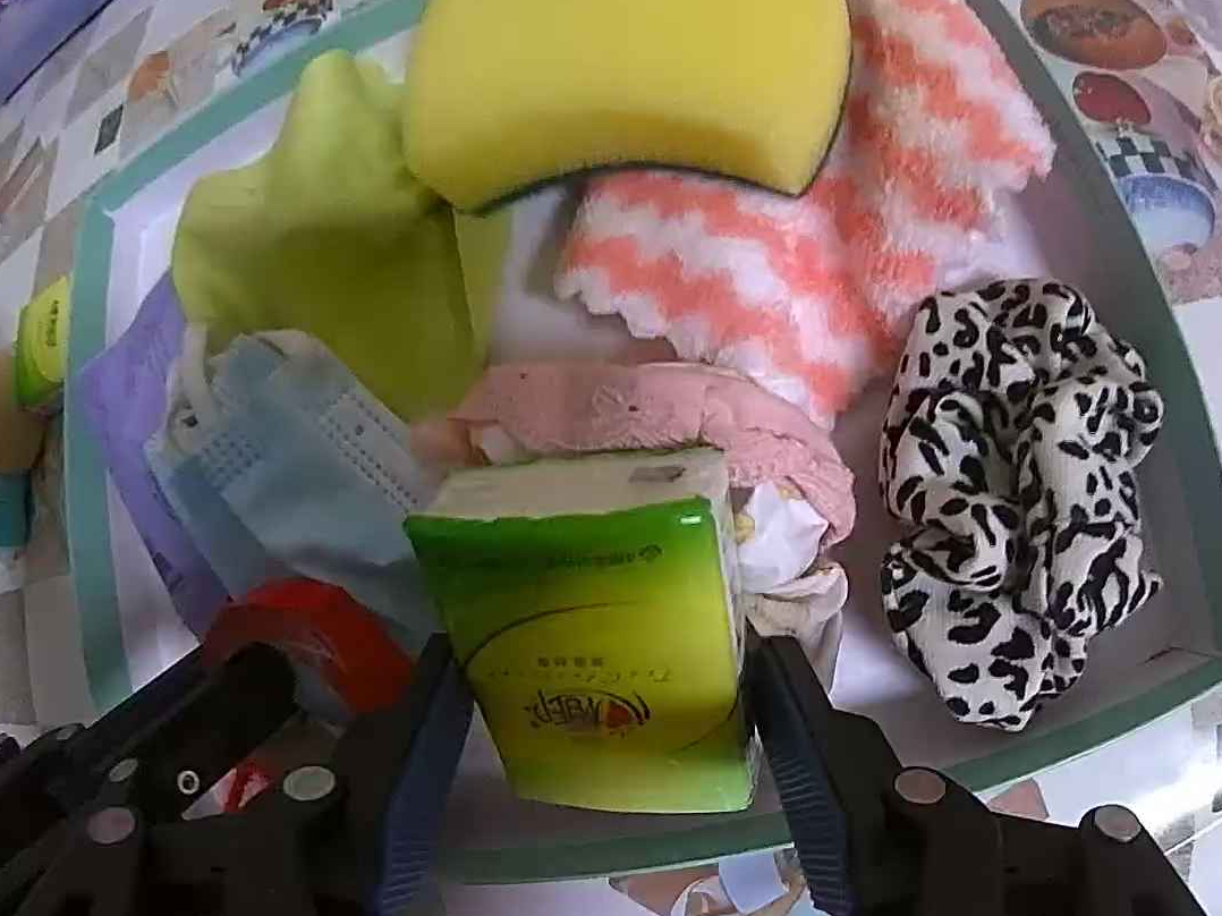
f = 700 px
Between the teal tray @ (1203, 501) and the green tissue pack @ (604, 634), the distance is 127 mm.
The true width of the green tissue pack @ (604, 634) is 46 mm.
